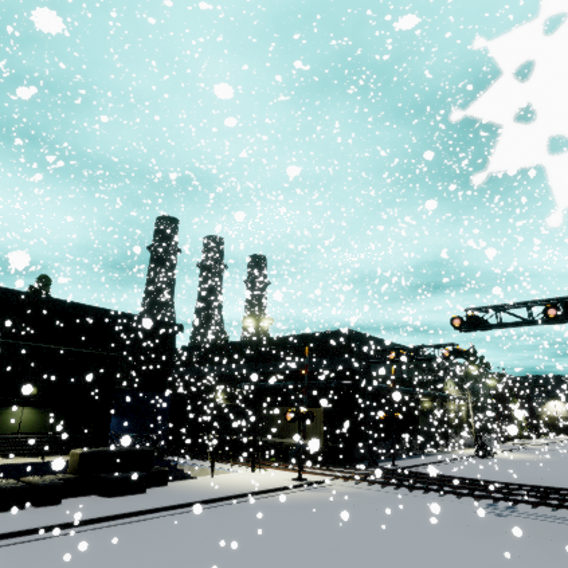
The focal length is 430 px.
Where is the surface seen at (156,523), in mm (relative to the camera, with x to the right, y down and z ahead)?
(-4752, 8714, 16110)

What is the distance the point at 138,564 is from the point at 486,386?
70.3 meters

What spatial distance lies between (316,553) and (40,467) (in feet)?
40.9

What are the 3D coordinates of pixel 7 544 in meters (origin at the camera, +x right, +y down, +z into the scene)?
(-8.22, 7.65, 12.73)

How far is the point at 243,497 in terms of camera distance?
21.1m

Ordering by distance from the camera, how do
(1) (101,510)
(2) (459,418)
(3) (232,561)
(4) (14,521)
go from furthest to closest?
(2) (459,418)
(1) (101,510)
(4) (14,521)
(3) (232,561)

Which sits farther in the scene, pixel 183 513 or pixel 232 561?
pixel 183 513

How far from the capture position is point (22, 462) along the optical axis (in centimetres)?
1792

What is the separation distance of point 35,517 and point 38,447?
584 centimetres

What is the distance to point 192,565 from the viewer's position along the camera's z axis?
39.0ft

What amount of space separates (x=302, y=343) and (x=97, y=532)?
2862 centimetres

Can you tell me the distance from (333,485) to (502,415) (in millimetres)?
70193

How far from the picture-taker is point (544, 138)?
8.0 inches

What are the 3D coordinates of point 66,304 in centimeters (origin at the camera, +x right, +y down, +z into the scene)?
(-1525, 135, 2921)

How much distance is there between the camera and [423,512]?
65.5 feet

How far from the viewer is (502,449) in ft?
196

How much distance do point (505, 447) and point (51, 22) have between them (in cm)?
7215

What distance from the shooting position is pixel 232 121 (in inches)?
228

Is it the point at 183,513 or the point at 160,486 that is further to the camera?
the point at 160,486

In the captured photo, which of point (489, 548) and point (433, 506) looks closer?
point (433, 506)

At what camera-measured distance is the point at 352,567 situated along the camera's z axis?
12.4m

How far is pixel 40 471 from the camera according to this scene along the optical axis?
18429 millimetres

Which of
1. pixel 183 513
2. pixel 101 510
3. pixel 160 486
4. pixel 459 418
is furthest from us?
pixel 459 418
